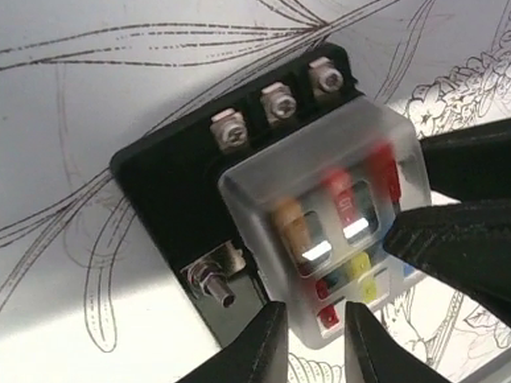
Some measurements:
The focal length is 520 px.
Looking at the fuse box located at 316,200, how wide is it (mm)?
Approximately 52 mm
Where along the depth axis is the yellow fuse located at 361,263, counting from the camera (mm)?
Approximately 145 mm
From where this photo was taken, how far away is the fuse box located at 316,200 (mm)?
Approximately 128 mm
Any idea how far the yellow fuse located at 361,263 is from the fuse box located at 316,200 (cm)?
Approximately 2.7 cm
